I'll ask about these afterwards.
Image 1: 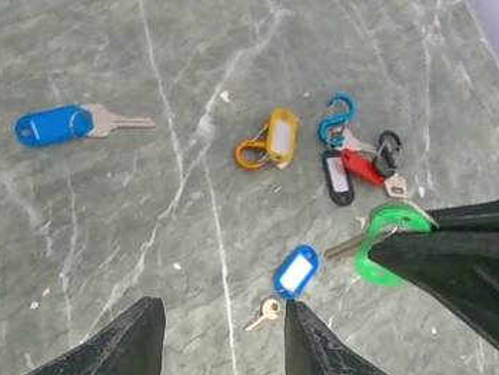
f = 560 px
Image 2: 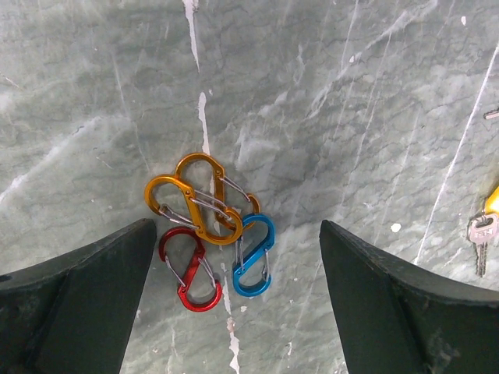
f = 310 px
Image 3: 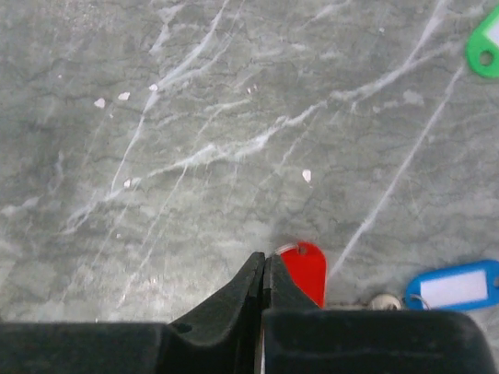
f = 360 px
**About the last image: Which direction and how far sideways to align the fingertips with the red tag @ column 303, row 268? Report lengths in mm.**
Right 13 millimetres

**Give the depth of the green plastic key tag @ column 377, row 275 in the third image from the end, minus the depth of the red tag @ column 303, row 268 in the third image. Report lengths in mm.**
68 millimetres

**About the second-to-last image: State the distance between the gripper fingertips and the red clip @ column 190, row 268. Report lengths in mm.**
40 millimetres

